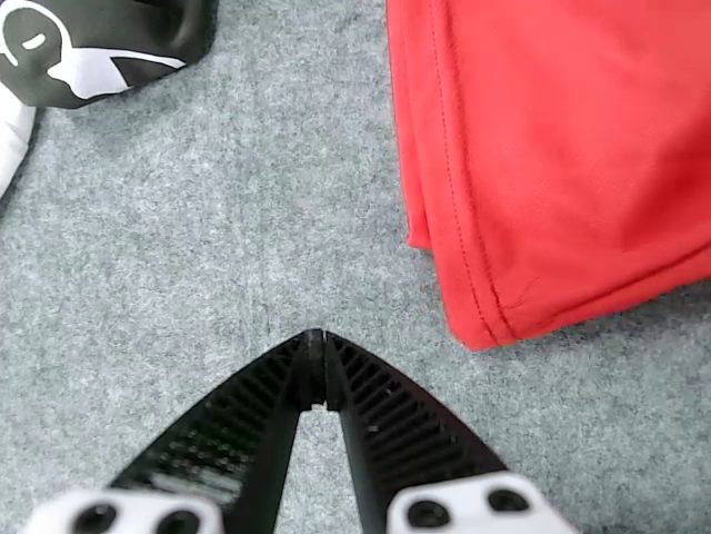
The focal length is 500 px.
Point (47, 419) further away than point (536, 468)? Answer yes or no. yes
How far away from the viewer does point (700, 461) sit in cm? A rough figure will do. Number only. 17
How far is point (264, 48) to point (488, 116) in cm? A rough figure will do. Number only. 10
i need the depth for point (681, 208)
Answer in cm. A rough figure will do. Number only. 16
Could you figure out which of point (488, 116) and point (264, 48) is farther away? point (264, 48)
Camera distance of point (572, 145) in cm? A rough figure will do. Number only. 17
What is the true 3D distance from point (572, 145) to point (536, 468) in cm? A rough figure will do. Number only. 11
